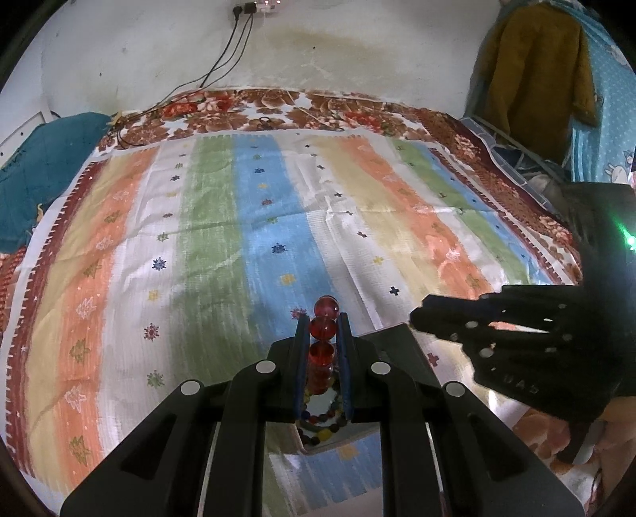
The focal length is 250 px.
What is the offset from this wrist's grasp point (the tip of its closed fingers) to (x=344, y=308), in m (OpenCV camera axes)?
(0.030, 0.025, 0.189)

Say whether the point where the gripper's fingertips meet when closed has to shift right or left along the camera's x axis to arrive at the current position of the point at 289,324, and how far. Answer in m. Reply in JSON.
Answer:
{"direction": "left", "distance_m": 0.040}

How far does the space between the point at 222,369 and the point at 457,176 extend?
0.885 metres

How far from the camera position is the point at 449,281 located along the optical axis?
38.7 cm

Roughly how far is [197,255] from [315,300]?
188 mm

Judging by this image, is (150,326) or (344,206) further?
(344,206)

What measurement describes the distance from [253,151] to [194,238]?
1.033ft

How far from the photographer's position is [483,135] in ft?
3.127

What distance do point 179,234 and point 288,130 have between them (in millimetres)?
513

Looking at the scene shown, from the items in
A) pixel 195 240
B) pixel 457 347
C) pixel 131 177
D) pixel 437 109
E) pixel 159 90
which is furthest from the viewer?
pixel 437 109

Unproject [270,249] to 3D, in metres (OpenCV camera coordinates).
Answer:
(-0.079, -0.020, 0.364)

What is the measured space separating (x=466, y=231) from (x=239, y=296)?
1.659 ft

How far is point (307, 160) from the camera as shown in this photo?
0.559 m

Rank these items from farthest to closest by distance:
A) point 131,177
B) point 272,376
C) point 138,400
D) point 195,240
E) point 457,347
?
point 131,177, point 195,240, point 457,347, point 138,400, point 272,376

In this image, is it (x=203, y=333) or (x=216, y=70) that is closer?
(x=203, y=333)

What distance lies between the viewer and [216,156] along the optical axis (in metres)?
0.517

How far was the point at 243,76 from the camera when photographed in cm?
70.2

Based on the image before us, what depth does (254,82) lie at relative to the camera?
736 millimetres

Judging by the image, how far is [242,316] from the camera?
284mm

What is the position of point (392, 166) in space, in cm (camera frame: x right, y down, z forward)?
(20.3, -28.0, 65.0)

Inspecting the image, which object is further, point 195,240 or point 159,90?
point 159,90

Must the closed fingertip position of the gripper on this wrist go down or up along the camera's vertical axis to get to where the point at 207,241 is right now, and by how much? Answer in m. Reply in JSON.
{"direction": "up", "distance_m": 0.068}

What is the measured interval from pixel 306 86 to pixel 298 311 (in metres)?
0.933

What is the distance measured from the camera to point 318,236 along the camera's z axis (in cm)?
39.7

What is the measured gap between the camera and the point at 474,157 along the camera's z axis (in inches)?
35.84

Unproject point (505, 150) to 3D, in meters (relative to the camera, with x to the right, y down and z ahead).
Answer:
(0.938, -0.577, 0.892)

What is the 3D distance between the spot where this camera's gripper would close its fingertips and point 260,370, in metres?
0.060
